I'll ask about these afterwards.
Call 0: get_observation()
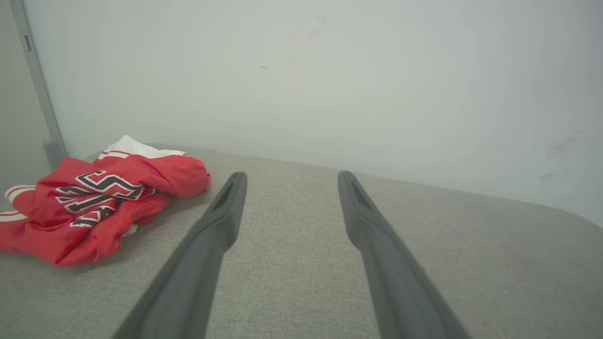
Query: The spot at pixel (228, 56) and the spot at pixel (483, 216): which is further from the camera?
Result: the spot at pixel (228, 56)
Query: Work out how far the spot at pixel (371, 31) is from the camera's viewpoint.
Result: 51.0 centimeters
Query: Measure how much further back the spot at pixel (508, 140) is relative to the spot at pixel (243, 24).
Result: 8.5 centimeters
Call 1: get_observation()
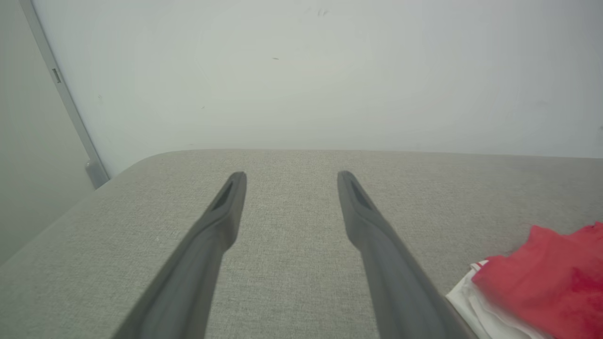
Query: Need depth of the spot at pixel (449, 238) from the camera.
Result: 24.7 centimeters
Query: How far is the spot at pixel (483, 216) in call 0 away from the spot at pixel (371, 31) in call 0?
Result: 43.9 centimeters
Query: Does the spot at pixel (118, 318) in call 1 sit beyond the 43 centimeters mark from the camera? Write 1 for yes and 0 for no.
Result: 0
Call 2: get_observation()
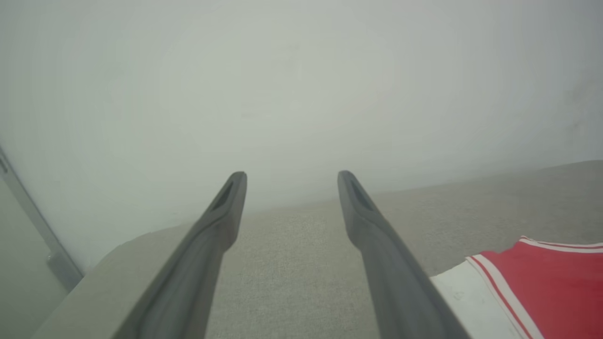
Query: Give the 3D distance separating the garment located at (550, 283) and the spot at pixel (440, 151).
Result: 41.0 centimeters
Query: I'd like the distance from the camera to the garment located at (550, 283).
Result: 21.9 centimeters
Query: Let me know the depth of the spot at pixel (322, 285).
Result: 26.8 centimeters
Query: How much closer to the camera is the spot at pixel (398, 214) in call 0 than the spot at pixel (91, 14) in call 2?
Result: 6.0 centimeters
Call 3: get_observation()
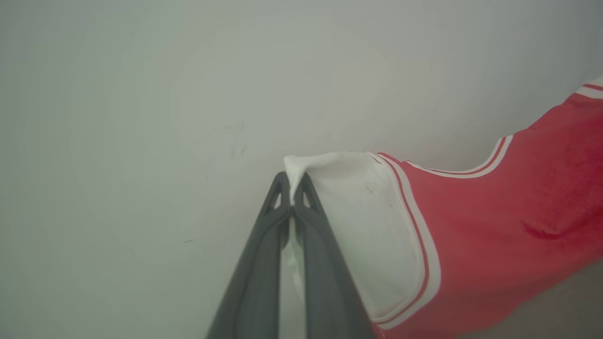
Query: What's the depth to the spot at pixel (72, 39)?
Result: 20.4 centimeters
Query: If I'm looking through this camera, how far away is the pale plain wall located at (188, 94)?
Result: 24.6 centimeters
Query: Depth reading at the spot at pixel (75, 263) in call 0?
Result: 20.7 centimeters
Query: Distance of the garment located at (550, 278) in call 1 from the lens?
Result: 16.3 centimeters
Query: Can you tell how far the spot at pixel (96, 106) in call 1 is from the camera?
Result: 65.3 centimeters
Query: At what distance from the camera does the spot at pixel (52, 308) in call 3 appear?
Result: 30.8 centimeters
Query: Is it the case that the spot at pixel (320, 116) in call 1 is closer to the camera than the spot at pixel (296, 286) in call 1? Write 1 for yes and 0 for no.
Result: 0
